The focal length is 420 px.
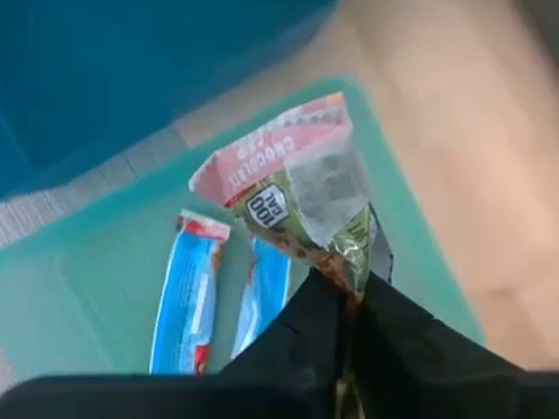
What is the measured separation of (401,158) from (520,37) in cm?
11.4

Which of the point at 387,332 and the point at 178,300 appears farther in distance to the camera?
the point at 178,300

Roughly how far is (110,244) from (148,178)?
0.06 metres

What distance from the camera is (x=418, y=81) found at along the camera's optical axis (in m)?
0.29

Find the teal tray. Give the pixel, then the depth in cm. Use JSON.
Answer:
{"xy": [51, 290], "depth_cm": 31.8}

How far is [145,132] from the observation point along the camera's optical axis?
0.30 metres

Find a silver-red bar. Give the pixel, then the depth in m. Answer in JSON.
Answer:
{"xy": [298, 179], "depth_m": 0.087}

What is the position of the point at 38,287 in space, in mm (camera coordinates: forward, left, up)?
(319, 180, -59)

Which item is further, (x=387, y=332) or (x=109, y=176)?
(x=109, y=176)

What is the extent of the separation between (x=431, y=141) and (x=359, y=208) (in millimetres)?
225

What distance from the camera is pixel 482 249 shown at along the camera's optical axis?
0.29 m

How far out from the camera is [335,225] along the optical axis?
0.282 ft

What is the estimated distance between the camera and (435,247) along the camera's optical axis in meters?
0.29

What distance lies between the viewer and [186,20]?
29.9 cm

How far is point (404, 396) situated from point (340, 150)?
49 millimetres

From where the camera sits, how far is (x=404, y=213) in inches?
11.52

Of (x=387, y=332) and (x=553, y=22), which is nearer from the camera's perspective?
(x=387, y=332)

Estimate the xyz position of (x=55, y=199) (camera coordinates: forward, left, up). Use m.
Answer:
(0.314, 0.164, 0.008)

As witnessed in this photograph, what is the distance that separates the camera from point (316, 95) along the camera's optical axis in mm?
293
